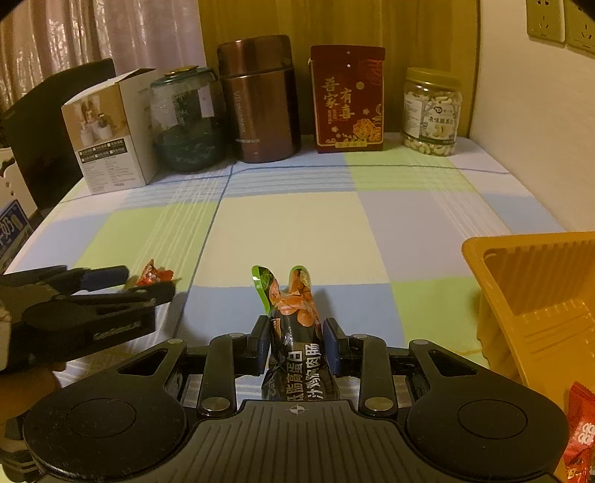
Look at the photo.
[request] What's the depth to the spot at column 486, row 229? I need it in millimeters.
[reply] 255 mm
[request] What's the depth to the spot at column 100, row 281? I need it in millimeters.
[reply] 197 mm
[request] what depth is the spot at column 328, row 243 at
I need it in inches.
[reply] 10.2 in
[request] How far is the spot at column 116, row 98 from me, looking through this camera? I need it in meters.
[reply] 0.286 m
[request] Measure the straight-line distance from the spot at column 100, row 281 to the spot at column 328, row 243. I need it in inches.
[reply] 8.4 in
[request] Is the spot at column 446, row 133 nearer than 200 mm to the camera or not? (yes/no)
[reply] no
